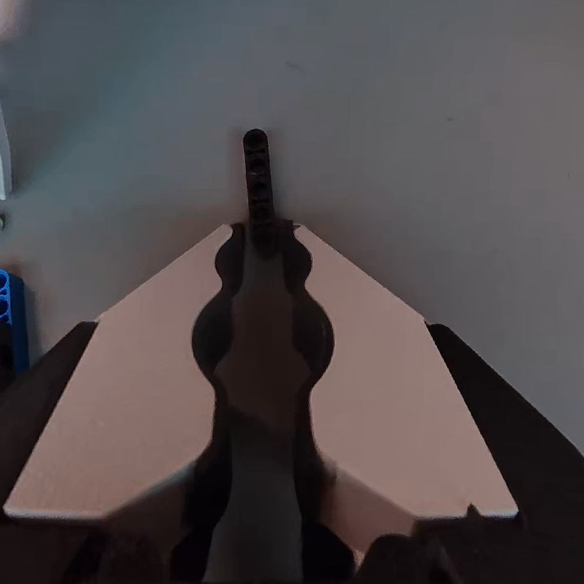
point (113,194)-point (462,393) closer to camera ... point (462,393)
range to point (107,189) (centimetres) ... 16
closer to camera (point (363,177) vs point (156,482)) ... point (156,482)
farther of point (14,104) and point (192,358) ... point (14,104)
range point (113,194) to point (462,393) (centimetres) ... 12
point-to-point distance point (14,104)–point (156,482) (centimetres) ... 16
